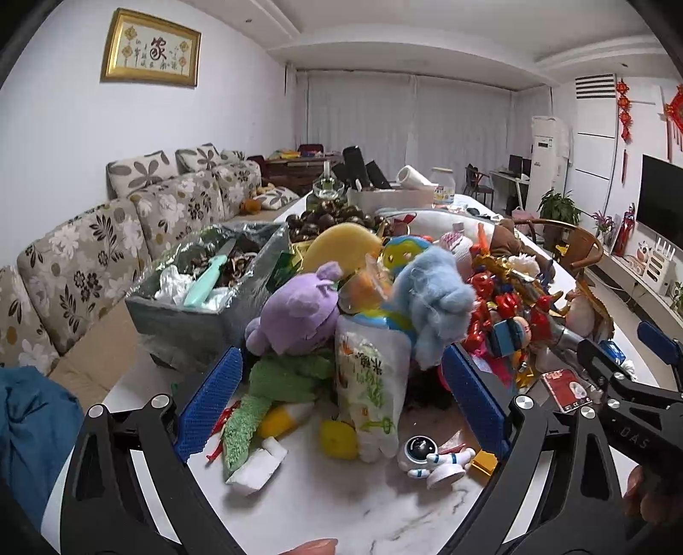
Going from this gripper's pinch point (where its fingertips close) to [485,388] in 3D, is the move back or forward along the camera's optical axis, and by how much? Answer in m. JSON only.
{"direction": "back", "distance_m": 0.057}

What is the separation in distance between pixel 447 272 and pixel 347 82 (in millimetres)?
4784

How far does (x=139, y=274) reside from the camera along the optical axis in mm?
1092

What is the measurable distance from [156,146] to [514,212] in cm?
402.0

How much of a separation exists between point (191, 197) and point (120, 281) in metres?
0.79

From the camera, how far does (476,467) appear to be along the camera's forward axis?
161 mm

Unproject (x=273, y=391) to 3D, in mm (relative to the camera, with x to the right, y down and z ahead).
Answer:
(-59, 96, 204)

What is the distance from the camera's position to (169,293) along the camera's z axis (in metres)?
0.23

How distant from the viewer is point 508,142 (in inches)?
142.56

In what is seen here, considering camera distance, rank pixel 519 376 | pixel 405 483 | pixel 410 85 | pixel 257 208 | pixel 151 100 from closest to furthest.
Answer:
pixel 405 483
pixel 519 376
pixel 151 100
pixel 257 208
pixel 410 85

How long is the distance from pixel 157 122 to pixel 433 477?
6.928 ft

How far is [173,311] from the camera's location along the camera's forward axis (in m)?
0.20

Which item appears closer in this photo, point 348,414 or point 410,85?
point 348,414

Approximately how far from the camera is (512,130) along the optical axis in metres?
3.50

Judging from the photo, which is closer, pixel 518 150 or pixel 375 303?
pixel 375 303

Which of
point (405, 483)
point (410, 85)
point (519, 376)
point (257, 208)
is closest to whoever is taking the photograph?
point (405, 483)

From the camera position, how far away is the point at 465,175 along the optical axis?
4055mm

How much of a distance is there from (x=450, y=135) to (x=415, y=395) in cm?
474.4

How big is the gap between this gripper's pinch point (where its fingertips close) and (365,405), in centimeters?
6.4

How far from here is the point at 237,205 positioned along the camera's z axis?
209.3cm

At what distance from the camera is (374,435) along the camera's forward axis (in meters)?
0.16

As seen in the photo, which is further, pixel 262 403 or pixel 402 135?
pixel 402 135

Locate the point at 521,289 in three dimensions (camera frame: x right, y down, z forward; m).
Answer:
(0.184, 0.012, 0.227)

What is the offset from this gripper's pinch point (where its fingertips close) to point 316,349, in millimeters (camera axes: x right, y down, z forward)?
(-23, 27, 89)

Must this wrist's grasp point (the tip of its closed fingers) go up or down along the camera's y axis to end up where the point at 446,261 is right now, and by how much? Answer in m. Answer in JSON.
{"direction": "up", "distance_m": 0.046}

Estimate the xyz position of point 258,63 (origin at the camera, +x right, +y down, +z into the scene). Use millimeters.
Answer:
(-1054, -2658, 2337)

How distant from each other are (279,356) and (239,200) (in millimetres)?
2217
